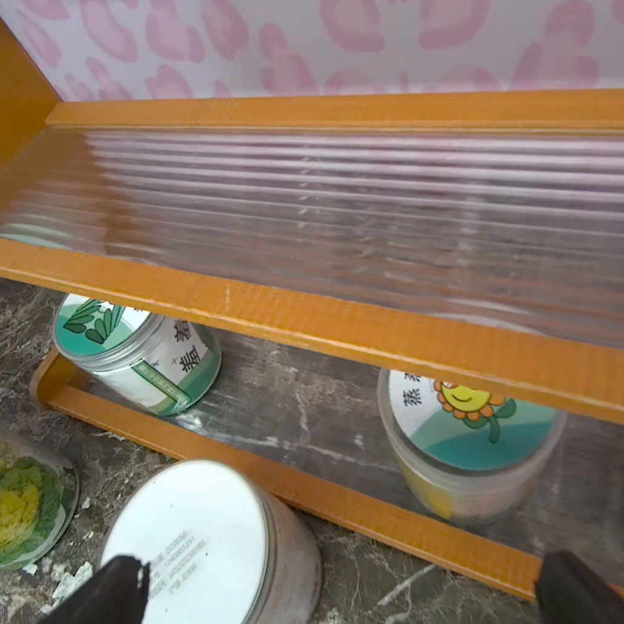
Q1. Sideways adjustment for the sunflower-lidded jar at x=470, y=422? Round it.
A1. 6 cm to the right

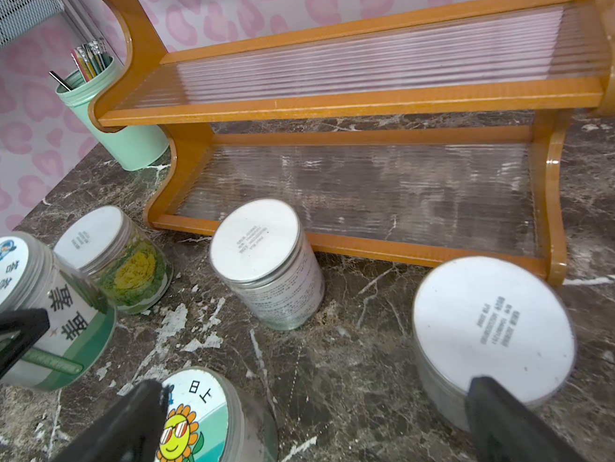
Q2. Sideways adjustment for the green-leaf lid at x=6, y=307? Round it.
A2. 19 cm to the left

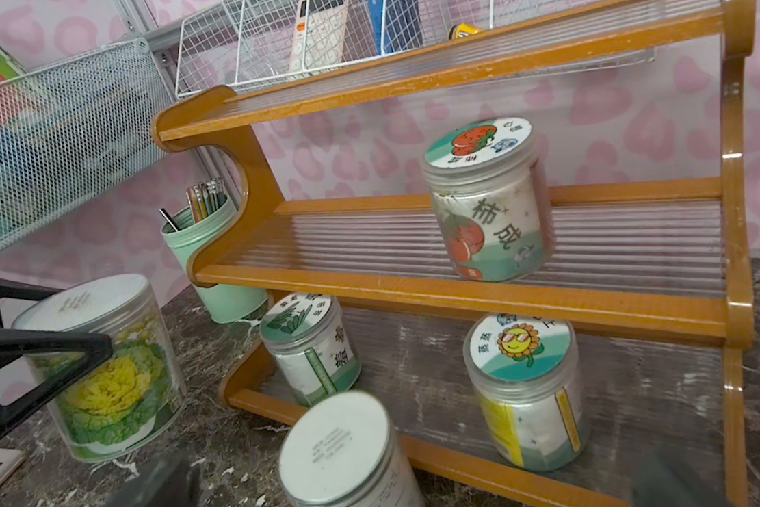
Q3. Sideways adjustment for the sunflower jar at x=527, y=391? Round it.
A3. 8 cm to the right

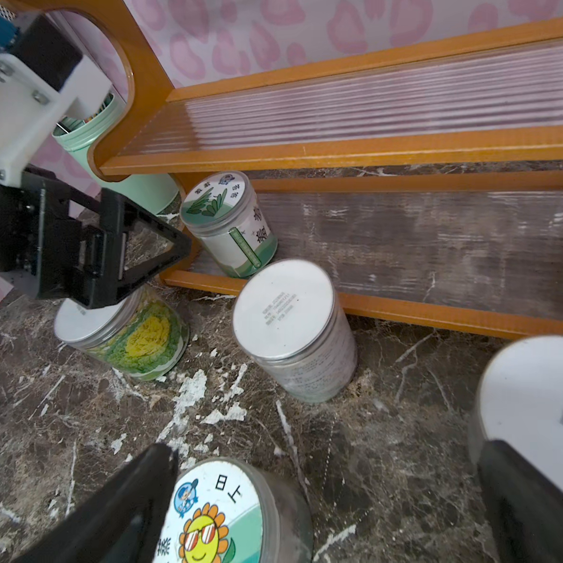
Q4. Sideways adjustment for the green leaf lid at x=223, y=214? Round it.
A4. 10 cm to the left

